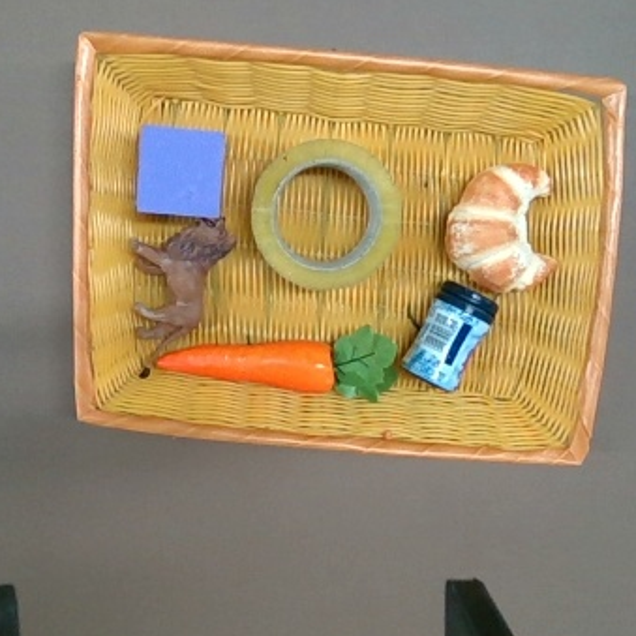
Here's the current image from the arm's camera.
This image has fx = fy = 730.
If this image loads line by line from the bottom up, which of the tape or the carrot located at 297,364 appears on screen first?

The carrot

Which side of the purple cube located at 179,177 is the carrot not on, right or left?

Left

Suppose someone mistakenly exchanged the positions of the croissant and the carrot. Would the croissant end up on the left or right of the carrot from this camera's view?

Left

If one arm comes in from the left edge of the photo and another from the right, which arm is farther from the croissant, right or left?

Left

A hand reaching in from which edge of the photo is less likely to knock the purple cube located at 179,177, right or left?

Right

At the same range, which of the tape or the purple cube located at 179,177 would return fewer points to a depth camera?

The purple cube

